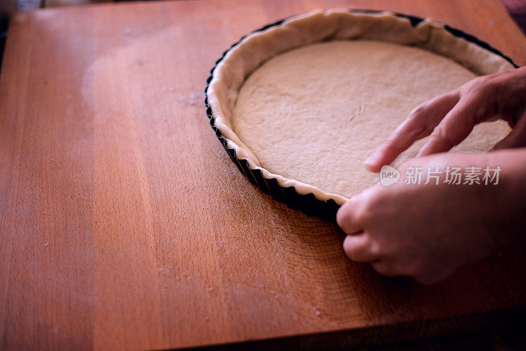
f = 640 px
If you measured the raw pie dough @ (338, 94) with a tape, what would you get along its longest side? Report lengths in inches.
9.9
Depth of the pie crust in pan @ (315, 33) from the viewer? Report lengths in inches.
23.1
